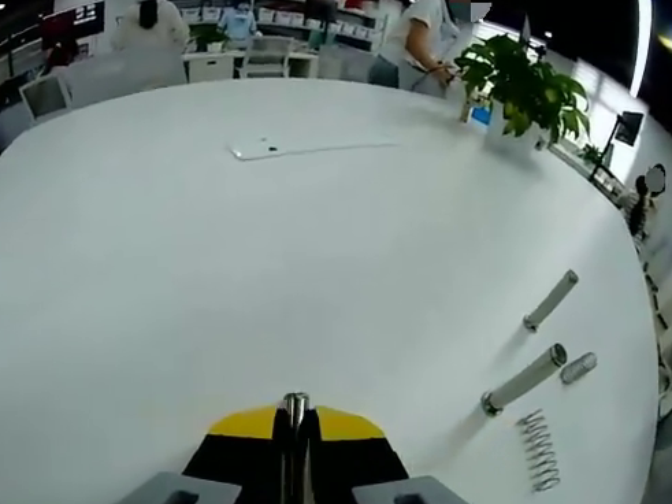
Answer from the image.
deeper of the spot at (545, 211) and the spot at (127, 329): The spot at (545, 211)
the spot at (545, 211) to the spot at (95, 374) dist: 595 mm
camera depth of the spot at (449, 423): 124 mm
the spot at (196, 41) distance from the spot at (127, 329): 3624 mm
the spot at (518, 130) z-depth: 561 mm
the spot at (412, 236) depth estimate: 242 mm
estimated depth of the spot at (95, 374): 99 mm
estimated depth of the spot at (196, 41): 2375 mm
